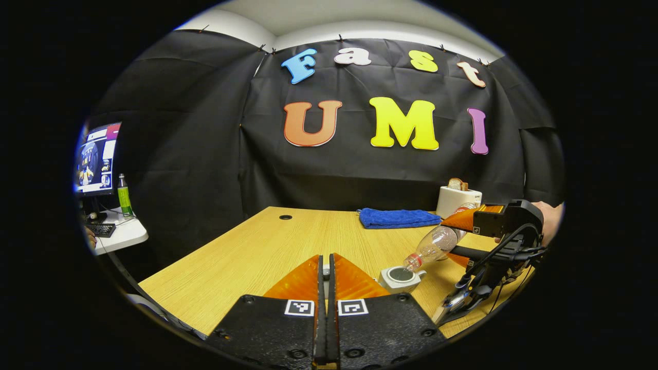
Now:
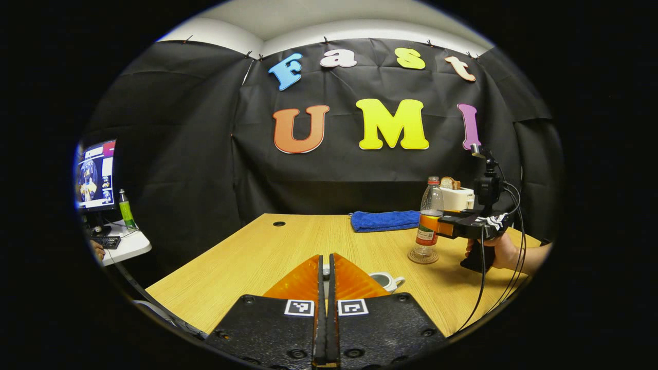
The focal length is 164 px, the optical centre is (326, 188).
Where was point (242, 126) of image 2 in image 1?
[252, 117]
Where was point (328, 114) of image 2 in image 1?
[340, 110]
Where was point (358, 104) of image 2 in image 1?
[371, 101]
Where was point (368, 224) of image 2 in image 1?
[378, 220]
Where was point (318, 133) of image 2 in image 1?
[329, 128]
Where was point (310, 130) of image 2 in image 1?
[321, 124]
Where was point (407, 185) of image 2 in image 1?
[416, 184]
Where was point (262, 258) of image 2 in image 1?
[269, 251]
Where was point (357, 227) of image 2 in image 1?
[367, 224]
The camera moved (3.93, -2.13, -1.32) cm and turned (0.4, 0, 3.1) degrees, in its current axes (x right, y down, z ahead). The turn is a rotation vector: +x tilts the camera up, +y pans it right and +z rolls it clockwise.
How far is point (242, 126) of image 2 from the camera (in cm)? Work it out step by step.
Same point in image 1: (252, 117)
Lens distortion: too large to triangulate
Depth by eye ≈ 81.1 cm
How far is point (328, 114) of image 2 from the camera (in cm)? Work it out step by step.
Same point in image 1: (340, 110)
Lens distortion: too large to triangulate
Depth by eye ≈ 75.7 cm
